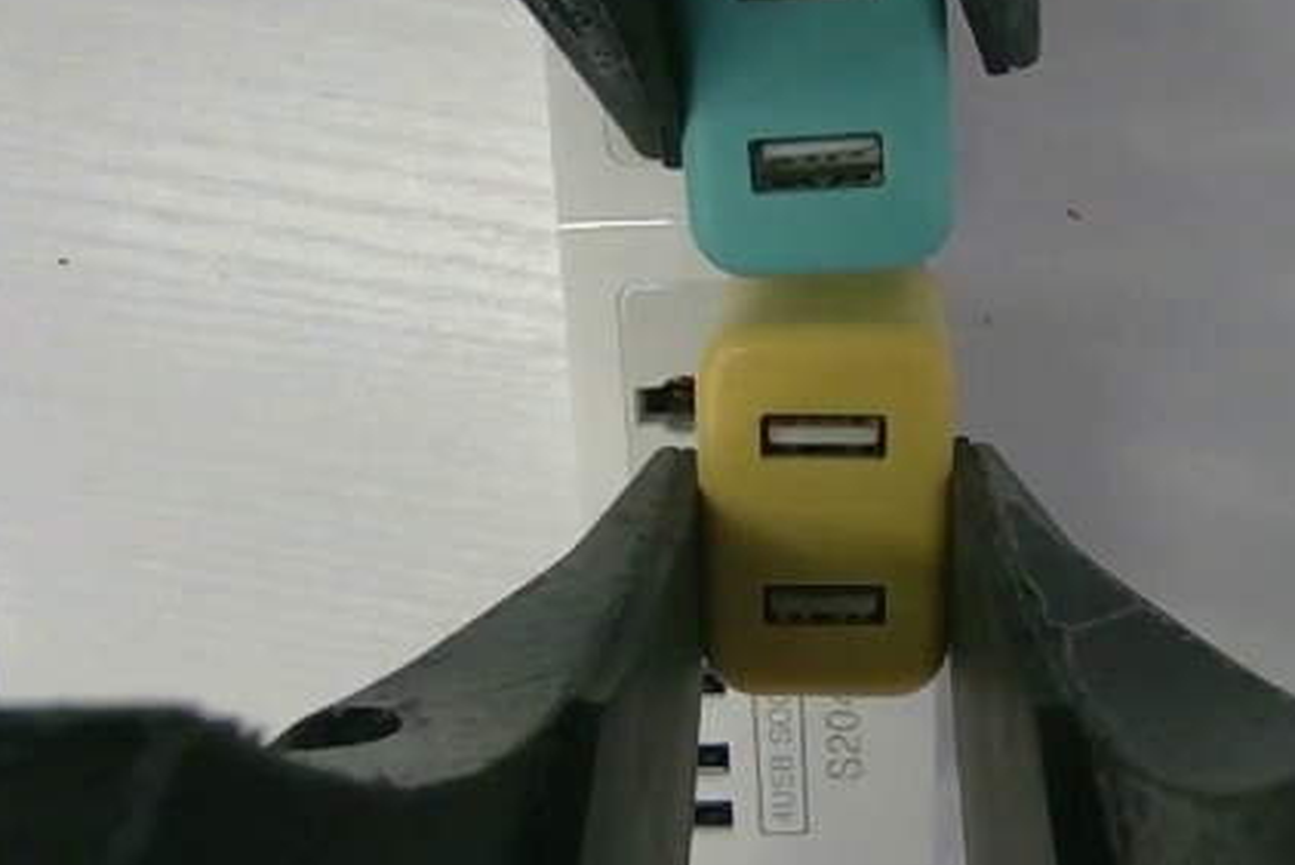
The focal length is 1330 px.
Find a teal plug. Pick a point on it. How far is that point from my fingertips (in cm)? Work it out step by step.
Where the fingertips would meet: at (824, 478), depth: about 15.0 cm
Teal plug: at (813, 47), depth: about 12.0 cm
Forward = object depth - fingertip depth = 12.0 - 15.0 = -3.0 cm
Right of the fingertips: about -0.1 cm
Down from the fingertips: about -4.2 cm
Total distance = sqrt(forward^2 + right^2 + down^2) = sqrt((-3.0)^2 + (-0.1)^2 + (-4.2)^2) = 5.2 cm
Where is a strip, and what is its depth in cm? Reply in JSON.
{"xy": [835, 817], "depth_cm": 19.2}
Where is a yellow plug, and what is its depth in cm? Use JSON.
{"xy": [825, 512], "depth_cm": 13.2}
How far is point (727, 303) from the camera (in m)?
0.137
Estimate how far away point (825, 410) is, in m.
0.129
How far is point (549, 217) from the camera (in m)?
0.203
